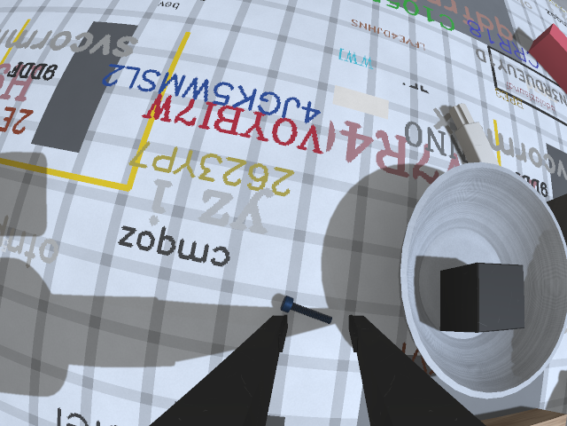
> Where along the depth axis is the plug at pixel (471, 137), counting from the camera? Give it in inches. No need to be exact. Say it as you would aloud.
eight inches
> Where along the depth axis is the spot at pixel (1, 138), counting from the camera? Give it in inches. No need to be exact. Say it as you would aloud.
six inches
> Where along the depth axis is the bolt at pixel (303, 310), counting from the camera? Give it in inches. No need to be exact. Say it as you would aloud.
six inches
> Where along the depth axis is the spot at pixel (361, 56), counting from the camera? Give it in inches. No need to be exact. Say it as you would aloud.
eight inches
